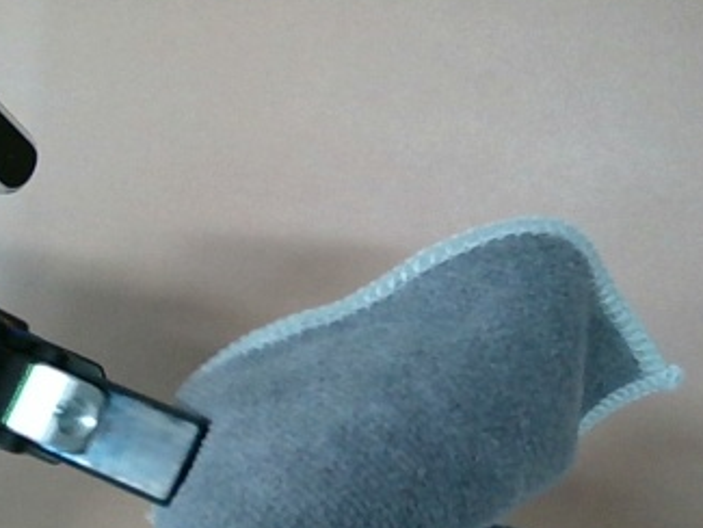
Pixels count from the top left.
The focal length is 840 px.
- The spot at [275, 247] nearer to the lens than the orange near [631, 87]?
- not in view
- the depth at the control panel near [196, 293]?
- not in this picture
